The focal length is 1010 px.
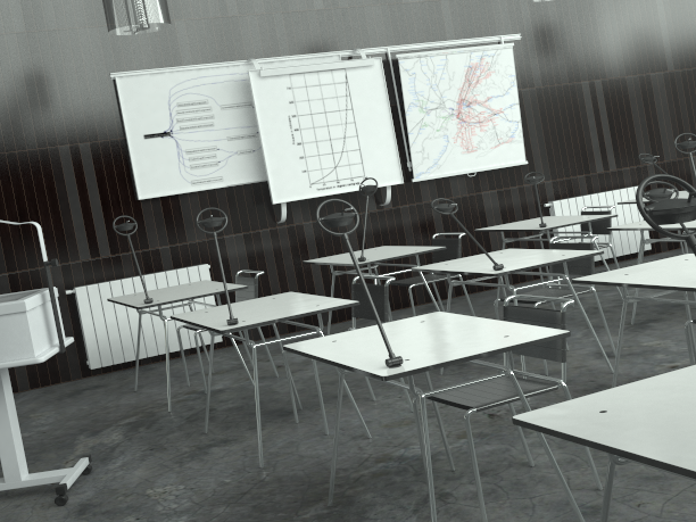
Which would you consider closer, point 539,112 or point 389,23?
point 389,23

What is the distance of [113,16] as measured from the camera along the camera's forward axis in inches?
219

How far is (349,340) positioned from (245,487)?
3.34ft

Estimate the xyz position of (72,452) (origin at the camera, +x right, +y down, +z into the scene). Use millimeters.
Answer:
(-1480, 1022, 5457)

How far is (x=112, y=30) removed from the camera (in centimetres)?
559

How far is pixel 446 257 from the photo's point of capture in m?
7.44

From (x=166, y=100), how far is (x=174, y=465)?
146 inches

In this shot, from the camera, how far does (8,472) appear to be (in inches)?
185

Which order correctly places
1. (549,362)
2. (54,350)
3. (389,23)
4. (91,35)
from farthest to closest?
(389,23)
(91,35)
(549,362)
(54,350)

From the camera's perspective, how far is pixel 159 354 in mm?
7799

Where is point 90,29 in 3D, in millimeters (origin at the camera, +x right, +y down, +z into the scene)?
(-1973, -1776, 7605)

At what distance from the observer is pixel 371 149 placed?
27.4 ft

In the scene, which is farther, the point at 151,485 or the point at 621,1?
the point at 621,1

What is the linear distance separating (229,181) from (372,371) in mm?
5058

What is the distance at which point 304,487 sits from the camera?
169 inches

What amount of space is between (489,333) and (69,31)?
5190 mm

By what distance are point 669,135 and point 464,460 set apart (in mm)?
6582

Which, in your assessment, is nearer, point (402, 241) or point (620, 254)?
point (402, 241)

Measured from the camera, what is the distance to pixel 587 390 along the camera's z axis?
516 centimetres

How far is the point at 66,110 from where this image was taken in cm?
753

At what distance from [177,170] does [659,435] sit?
242 inches

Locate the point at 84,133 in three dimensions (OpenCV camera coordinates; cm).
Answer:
(-200, -97, 759)

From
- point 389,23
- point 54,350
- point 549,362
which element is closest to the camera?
point 54,350
